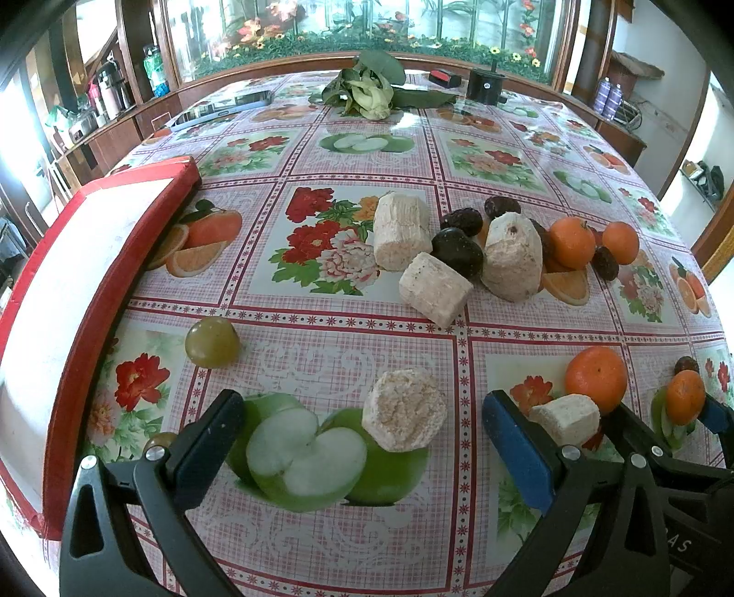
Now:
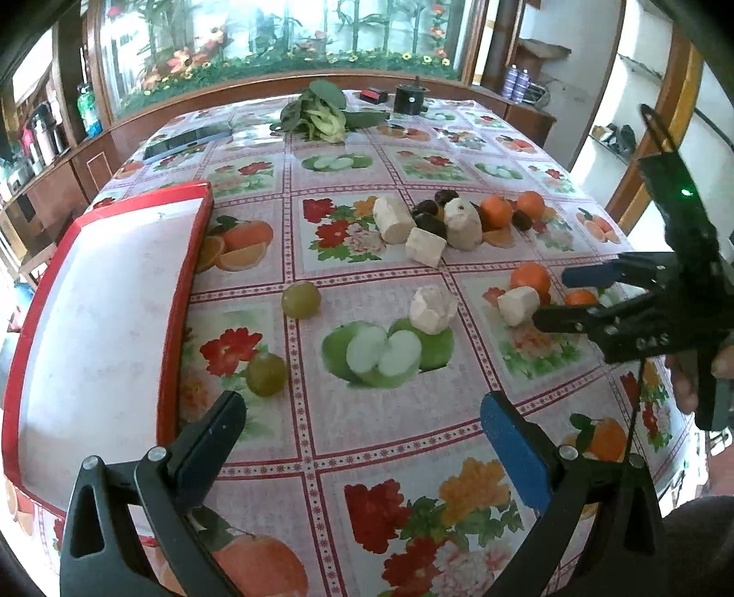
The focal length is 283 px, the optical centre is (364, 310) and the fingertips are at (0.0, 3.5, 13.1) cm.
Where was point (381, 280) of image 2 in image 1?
[348, 332]
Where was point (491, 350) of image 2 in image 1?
[485, 492]
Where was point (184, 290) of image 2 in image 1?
[113, 293]
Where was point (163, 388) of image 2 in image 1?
[57, 409]
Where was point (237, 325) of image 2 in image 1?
[153, 351]
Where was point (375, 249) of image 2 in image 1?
[361, 275]
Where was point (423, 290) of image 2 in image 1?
[387, 380]
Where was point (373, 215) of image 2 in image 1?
[374, 221]
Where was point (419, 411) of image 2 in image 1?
[320, 555]
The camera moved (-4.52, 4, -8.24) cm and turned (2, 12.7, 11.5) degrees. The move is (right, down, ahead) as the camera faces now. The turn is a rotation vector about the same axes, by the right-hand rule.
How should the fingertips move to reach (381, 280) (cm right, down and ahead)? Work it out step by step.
In image 1: (348, 332)
Lens distortion: small
Corrected for the turn = (348, 332) rotated by (-2, -12.7, -11.5) degrees = (289, 352)
Parallax in x = 289 - 381 = -92 px
Pixels from centre = 289 - 364 = -75 px
Depth = (focal length * move right - pixels from centre * move ahead) / parallax = (283 * (-4.52) - (-75) * (-8.24)) / (-92) = (-1279.16 - 618) / (-92) = -1897.16 / (-92) = 20.6 cm
Right of the camera = (x - centre x) * depth / focal length = (381 - 364) * 20.6 / 283 = 1.2 cm
Down from the camera = (y - centre y) * depth / focal length = (280 - 310) * 20.6 / 283 = -2.2 cm
From the fingertips = (right, down, depth) - fingertips = (1.2, -2.2, 20.6) - (0.0, 3.5, 13.1) = (1.2, -5.7, 7.5) cm
Between the fingers? no
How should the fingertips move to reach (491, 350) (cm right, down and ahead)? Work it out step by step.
In image 1: (485, 492)
Lens distortion: too large to triangulate
Depth by eye ~ 17.9 cm
Right of the camera ~ 8.7 cm
Down from the camera ~ 2.7 cm
From the fingertips = (right, down, depth) - fingertips = (8.7, 2.7, 17.9) - (0.0, 3.5, 13.1) = (8.7, -0.8, 4.8) cm
Between the fingers? no
